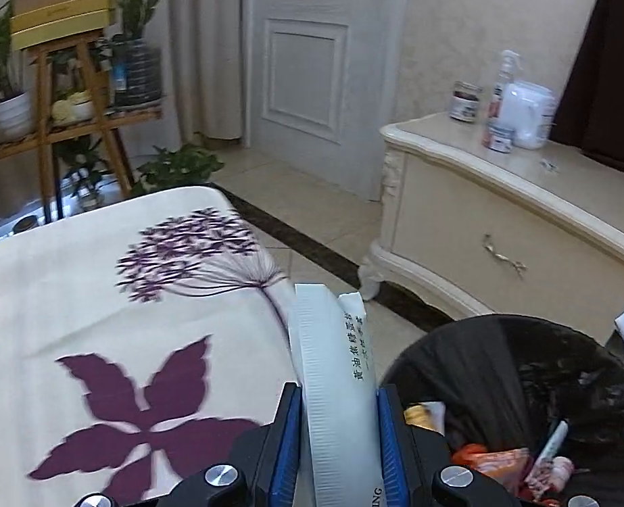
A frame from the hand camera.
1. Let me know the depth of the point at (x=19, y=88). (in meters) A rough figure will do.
The depth of the point at (x=19, y=88) is 1.01 meters.
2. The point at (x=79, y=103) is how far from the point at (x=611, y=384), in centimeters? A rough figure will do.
Going straight from the point at (x=611, y=384) to the point at (x=79, y=103) covers 136 centimeters.
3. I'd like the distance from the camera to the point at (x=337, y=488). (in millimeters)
The range from the camera to the point at (x=337, y=488) is 98 millimeters.
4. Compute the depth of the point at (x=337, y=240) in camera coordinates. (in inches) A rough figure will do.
The distance from the camera to the point at (x=337, y=240) is 59 inches.
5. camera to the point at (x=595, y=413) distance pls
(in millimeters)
The point at (x=595, y=413) sits 318 millimeters from the camera.
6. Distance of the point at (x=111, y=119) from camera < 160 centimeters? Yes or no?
yes
